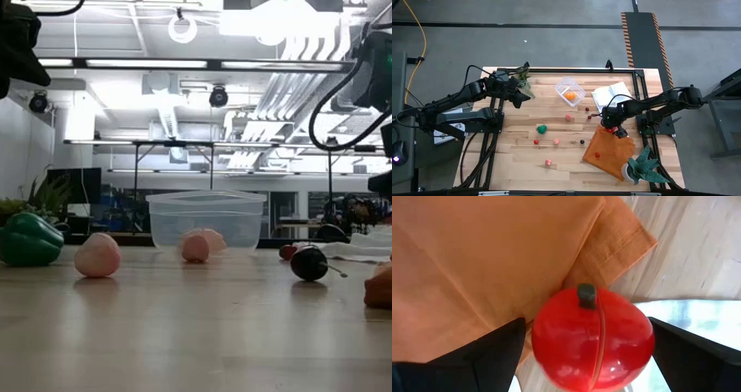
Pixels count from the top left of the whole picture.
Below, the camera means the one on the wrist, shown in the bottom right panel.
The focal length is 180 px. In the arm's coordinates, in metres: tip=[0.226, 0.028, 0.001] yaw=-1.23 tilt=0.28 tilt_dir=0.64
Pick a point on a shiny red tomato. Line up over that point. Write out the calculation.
Shiny red tomato: at (592, 338)
Going straight down, the gripper lands at: (587, 324)
Offset right in the image ≈ 0.002 m
Offset up in the image ≈ 0.005 m (measured parallel to the ground, though from here the point appears below the landing spot)
Image right, in the arm's axes = (cos(yaw), sin(yaw)) = (cos(-1.23), sin(-1.23)) = (0.334, -0.942)
Image up, in the arm's axes = (-sin(yaw), cos(yaw)) = (0.942, 0.334)
Move = offset right · image right + offset up · image up = 0.002 · (0.334, -0.942) + 0.005 · (0.942, 0.334) = (0.005, 0.000) m
Target = tip + move = (0.226, 0.028) + (0.005, 0.000) = (0.231, 0.028) m
Distance to move = √(0.005² + 0.000²) = 0.005 m
Lined up to begin with (within 0.02 m)? 0.005 < 0.02, so yes
